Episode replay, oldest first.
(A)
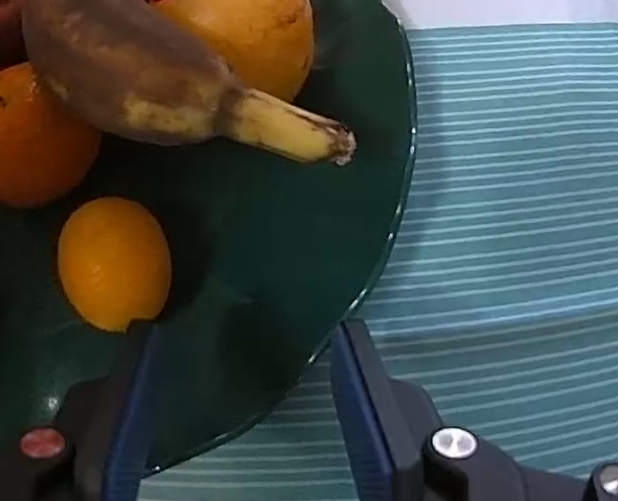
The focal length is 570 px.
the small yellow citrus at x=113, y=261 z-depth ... 13.8cm.
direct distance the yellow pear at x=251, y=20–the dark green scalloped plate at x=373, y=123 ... 4.5cm.
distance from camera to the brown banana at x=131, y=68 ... 10.6cm.
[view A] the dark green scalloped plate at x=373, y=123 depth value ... 15.8cm.
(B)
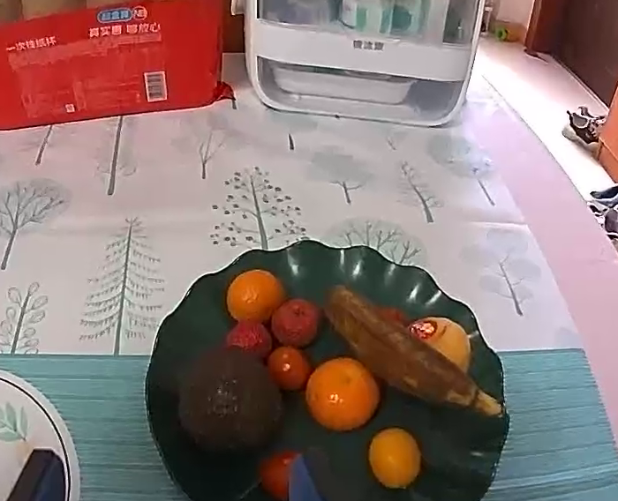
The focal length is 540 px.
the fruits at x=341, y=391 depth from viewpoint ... 31.6cm.
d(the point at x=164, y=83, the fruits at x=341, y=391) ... 40.9cm.
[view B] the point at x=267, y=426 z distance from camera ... 29.5cm.
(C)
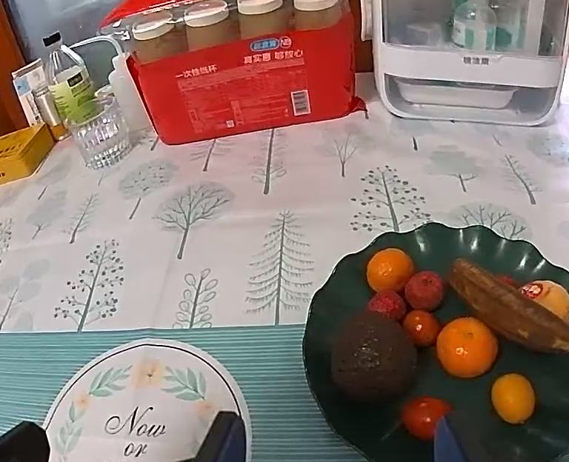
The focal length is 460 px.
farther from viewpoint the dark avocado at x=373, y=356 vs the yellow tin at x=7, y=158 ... The yellow tin.
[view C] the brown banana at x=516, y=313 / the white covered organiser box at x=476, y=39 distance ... 38.0cm.
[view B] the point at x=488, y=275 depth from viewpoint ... 46.4cm.
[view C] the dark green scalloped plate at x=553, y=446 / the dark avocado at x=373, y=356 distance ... 14.4cm.
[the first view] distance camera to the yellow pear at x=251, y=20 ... 13.9cm.
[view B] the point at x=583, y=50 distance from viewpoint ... 269.5cm.
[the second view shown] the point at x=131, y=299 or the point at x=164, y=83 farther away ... The point at x=164, y=83.
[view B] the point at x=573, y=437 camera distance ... 35.8cm.
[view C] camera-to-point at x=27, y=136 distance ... 71.1cm.
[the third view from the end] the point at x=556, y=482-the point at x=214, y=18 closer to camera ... The point at x=556, y=482.
